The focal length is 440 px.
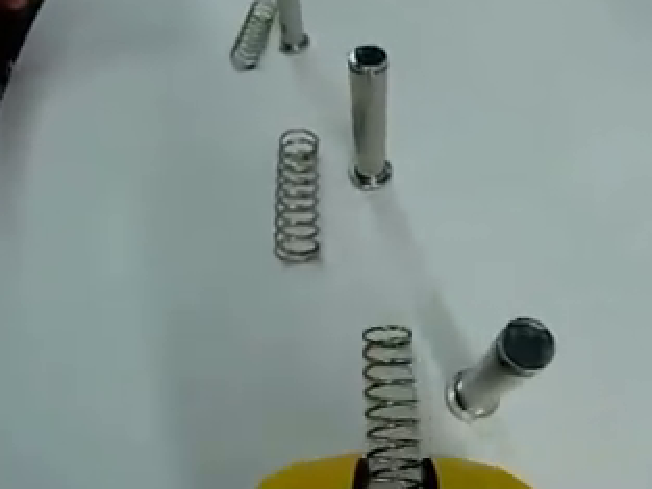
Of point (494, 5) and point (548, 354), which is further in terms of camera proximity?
point (494, 5)

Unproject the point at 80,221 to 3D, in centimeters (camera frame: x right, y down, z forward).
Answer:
(-11.3, -1.2, 18.0)

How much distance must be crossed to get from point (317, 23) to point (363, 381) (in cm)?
20.0

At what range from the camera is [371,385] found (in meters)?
0.13

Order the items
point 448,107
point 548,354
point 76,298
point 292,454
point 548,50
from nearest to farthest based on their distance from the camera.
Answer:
point 548,354 < point 292,454 < point 76,298 < point 448,107 < point 548,50

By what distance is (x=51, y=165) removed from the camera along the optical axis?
0.20m

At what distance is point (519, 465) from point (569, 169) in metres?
0.12

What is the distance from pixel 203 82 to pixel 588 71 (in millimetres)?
210

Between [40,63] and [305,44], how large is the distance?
0.715 ft

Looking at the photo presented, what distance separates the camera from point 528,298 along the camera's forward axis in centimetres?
14.0

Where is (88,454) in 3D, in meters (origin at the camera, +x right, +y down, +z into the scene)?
(-0.088, 0.073, 0.128)

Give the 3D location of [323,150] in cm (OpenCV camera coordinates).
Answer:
(-0.1, -3.9, 18.2)

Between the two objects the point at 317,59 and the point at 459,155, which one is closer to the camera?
the point at 459,155

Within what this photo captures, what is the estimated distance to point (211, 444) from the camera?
12.8cm

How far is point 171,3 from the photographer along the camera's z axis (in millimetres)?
275

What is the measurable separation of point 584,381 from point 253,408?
10.9cm

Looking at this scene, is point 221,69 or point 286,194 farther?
point 221,69

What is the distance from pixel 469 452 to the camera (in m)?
0.12

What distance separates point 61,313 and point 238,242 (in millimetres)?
83

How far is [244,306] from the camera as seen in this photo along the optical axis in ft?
0.49

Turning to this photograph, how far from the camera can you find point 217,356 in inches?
5.61

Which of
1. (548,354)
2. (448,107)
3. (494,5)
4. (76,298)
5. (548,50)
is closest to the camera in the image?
(548,354)

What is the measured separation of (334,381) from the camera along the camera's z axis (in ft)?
0.44
